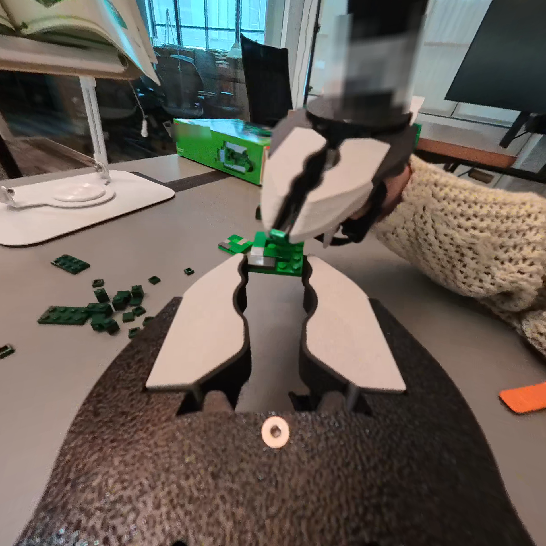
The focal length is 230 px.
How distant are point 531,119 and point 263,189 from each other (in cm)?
313.7

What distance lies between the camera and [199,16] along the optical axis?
13.681 ft

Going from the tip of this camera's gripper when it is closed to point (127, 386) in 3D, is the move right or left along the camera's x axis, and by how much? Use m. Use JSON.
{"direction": "left", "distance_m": 0.040}

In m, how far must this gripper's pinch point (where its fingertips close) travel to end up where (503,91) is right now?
2.974

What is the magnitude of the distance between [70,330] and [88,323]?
0.012m

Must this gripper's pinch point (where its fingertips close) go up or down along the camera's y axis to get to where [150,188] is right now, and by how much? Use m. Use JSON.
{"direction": "up", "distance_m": 0.136}

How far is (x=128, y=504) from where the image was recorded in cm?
4.0

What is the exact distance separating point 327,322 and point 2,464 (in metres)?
0.182

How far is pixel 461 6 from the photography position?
2.643m

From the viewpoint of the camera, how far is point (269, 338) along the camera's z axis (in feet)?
0.647

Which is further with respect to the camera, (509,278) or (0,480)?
(509,278)

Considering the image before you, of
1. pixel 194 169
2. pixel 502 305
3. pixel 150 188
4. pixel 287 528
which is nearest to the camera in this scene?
pixel 287 528

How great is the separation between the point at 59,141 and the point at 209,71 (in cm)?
217.0

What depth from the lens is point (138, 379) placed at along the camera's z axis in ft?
0.209

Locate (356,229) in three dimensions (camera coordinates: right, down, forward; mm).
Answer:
(62, -32, 169)

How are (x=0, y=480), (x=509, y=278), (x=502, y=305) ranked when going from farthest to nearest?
(x=502, y=305) → (x=509, y=278) → (x=0, y=480)

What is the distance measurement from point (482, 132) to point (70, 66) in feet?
14.246

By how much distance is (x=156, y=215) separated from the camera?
335mm

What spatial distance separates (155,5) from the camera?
4423mm

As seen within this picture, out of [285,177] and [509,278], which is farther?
[509,278]

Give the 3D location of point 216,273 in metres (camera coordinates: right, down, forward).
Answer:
(-0.027, 0.000, 0.108)

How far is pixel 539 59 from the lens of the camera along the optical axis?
5.665 ft

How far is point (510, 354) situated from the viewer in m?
0.216

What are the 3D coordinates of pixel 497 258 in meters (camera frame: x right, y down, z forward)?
(0.202, -0.013, 0.206)

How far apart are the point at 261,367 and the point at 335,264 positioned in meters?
0.171

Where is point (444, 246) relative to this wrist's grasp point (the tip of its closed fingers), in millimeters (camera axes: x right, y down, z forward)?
(160, -16, 70)
